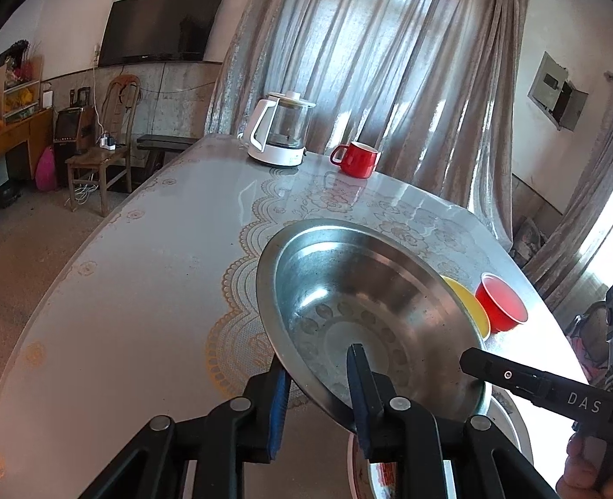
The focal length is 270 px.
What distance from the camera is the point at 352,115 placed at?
5.386 feet

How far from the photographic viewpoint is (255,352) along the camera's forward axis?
0.730ft

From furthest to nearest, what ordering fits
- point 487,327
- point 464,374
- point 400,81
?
point 400,81 > point 487,327 > point 464,374

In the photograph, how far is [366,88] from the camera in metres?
1.531

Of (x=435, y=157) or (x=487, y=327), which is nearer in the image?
(x=487, y=327)

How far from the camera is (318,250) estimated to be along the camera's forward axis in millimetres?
191

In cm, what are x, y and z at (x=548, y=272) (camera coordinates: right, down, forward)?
(214.6, 12.1, 167.3)

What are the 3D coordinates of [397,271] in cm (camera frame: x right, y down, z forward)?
(7.3, 1.7, 20.7)

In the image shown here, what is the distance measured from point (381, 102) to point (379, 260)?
175.2 cm

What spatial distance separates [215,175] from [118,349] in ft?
1.275

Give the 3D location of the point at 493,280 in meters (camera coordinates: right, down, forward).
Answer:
(0.318, 0.044, 0.376)

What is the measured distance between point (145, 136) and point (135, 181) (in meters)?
0.393

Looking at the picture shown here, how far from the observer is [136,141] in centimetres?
155.9

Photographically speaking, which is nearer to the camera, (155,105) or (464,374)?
(464,374)

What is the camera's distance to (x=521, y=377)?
0.334 ft

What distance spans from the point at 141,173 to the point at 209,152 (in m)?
1.678

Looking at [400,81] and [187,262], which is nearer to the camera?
[187,262]

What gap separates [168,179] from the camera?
436mm

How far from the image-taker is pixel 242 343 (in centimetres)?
22.6

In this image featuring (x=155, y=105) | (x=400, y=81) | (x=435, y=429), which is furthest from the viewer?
(x=155, y=105)

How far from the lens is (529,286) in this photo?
1.804 ft

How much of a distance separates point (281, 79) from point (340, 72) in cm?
38.0

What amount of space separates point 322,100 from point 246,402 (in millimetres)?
1835
